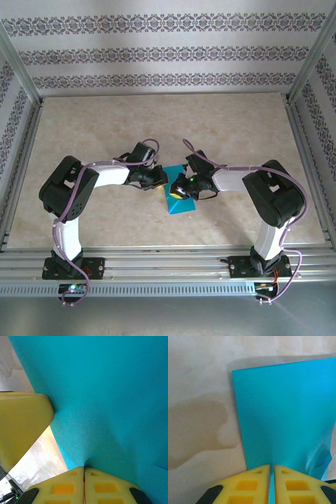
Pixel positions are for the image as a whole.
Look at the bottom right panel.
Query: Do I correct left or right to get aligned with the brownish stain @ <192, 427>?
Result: left
